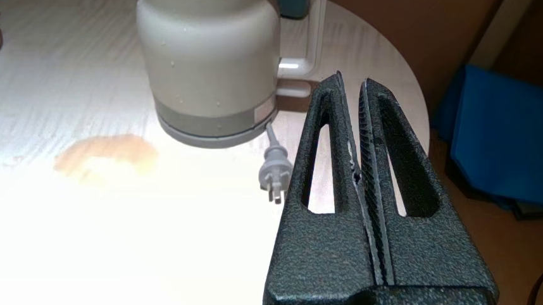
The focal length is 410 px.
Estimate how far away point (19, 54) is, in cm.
53.0
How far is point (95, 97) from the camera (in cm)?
48.8
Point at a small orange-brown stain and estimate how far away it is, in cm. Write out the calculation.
Location: (104, 159)
Edges: (55, 163), (158, 155)
Size in the image = √((158 - 55)² + (163 - 155)²) = 103 px
Real size ≈ 10.1 cm
Depth = focal length · real size / size in the image = 410 · 10.1 / 103 = 40.2 cm
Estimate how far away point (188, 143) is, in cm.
44.6
